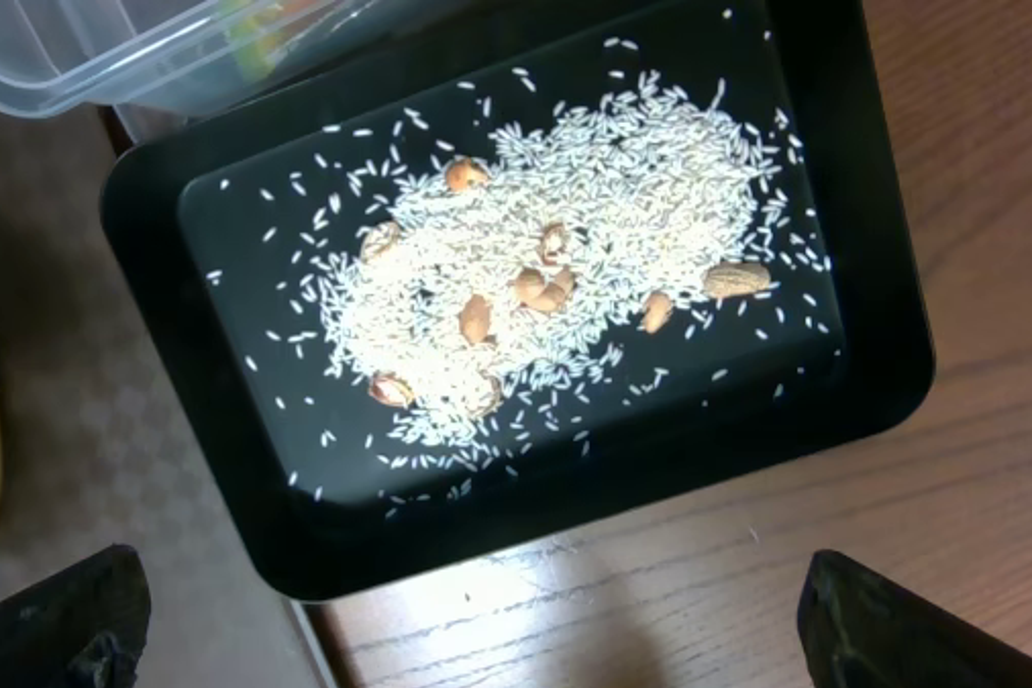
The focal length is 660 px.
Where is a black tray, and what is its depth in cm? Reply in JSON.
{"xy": [708, 429], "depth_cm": 28.7}
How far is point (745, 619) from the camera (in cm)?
31.1
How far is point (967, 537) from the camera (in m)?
0.300
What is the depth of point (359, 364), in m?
0.286
